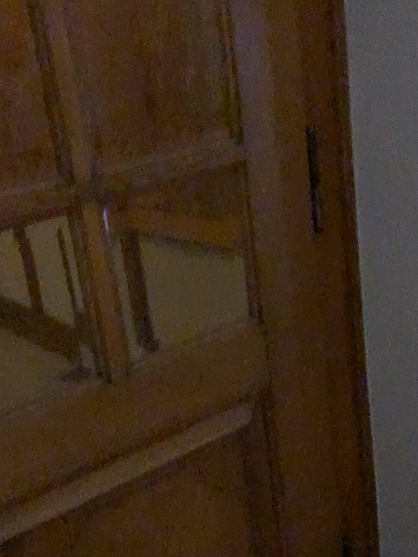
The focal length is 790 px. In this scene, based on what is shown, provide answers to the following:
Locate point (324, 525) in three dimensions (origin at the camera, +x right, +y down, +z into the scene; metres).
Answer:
(0.28, 0.60, 1.91)

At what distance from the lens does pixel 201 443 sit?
1.64 meters

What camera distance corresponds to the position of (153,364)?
156 centimetres

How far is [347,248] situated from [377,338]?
221mm

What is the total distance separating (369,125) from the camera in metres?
1.70

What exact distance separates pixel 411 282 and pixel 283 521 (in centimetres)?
63

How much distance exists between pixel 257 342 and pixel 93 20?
2104mm

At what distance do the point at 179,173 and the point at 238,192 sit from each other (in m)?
1.44

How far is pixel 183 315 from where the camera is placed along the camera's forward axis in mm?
3456

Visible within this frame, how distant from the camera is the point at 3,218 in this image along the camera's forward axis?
1340mm

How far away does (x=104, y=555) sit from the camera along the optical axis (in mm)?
1536

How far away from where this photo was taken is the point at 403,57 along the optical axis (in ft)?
5.16

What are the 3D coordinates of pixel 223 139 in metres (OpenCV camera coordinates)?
(0.05, -0.49, 2.84)

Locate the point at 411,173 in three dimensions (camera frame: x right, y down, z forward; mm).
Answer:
(409, -212, 1623)

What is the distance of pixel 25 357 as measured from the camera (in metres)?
4.88

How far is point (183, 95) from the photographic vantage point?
2.99 metres
